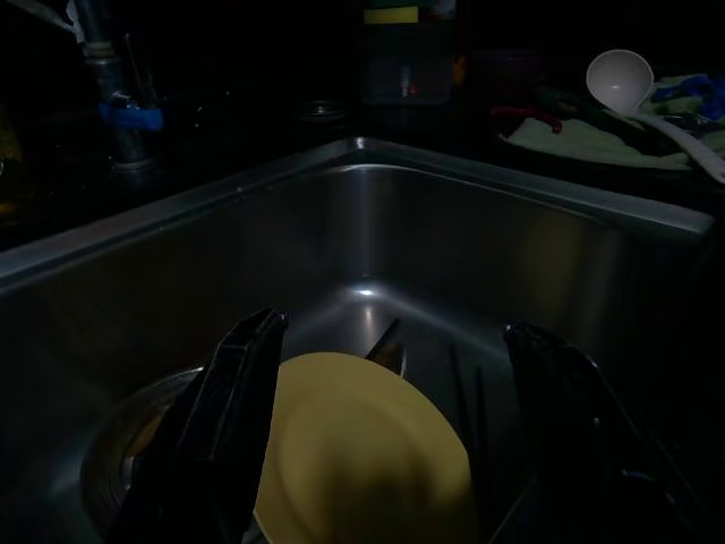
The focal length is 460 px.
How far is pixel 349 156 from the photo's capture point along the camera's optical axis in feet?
1.824

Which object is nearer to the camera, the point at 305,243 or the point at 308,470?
the point at 308,470

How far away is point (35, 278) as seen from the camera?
34.6 cm

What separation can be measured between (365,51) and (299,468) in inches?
20.65

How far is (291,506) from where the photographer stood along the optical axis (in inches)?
12.39

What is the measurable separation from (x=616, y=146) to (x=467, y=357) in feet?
0.883

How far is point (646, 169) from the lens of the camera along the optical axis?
0.416m

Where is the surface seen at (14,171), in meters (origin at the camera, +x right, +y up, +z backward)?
(-0.294, 0.081, -0.378)

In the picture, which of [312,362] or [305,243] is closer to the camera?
[312,362]

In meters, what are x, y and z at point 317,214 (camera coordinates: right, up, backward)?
(-0.057, 0.064, -0.534)

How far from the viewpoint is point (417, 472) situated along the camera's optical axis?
15.04 inches

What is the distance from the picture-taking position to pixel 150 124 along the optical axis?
15.04 inches

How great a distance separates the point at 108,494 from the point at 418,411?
0.851 feet

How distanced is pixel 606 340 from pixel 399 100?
0.421 meters

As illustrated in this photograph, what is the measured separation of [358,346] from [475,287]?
15.4cm

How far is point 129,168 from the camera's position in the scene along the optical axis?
428 mm

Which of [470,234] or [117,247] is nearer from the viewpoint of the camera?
[117,247]

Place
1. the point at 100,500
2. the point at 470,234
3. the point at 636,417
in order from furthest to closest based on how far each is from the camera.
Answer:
1. the point at 470,234
2. the point at 100,500
3. the point at 636,417

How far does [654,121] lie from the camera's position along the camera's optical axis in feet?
1.537

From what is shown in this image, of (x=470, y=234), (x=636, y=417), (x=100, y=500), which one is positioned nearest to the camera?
(x=636, y=417)

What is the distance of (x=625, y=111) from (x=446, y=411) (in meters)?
0.397

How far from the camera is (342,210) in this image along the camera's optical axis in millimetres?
549

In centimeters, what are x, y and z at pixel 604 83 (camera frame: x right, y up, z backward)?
(28.4, 22.3, -54.3)
